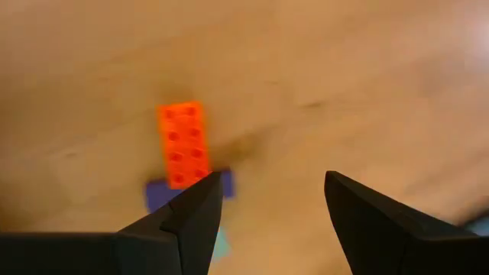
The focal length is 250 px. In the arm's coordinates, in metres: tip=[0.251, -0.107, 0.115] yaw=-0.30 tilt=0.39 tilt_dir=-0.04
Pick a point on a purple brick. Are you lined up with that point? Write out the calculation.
Purple brick: at (162, 195)
Going straight down, the gripper lands at: (205, 128)
Gap right in the image ~ -0.043 m
Gap up in the image ~ -0.054 m
Image right, in the arm's axes = (cos(yaw), sin(yaw)) = (cos(-0.30), sin(-0.30)) = (0.955, -0.296)
Image up, in the arm's axes = (-sin(yaw), cos(yaw)) = (0.296, 0.955)
Move = gap right * image right + gap up * image up = -0.043 * (0.955, -0.296) + (-0.054) * (0.296, 0.955) = (-0.057, -0.039) m
Goal = tip + move = (0.251, -0.107) + (-0.057, -0.039) = (0.194, -0.146) m
Length of the move = sqrt((-0.057)**2 + (-0.039)**2) = 0.069 m
Lined up (within 0.02 m)? 0.069 >= 0.02, so no
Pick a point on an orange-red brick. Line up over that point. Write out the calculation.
Orange-red brick: at (182, 144)
Going straight down, the gripper lands at: (205, 128)
Gap right in the image ~ -0.025 m
Gap up in the image ~ -0.006 m
Image right, in the arm's axes = (cos(yaw), sin(yaw)) = (cos(-0.30), sin(-0.30)) = (0.955, -0.296)
Image up, in the arm's axes = (-sin(yaw), cos(yaw)) = (0.296, 0.955)
Move = gap right * image right + gap up * image up = -0.025 * (0.955, -0.296) + (-0.006) * (0.296, 0.955) = (-0.026, 0.002) m
Goal = tip + move = (0.251, -0.107) + (-0.026, 0.002) = (0.225, -0.105) m
Length of the move = sqrt((-0.026)**2 + 0.002**2) = 0.026 m
Lined up already (within 0.02 m)? 0.026 >= 0.02, so no
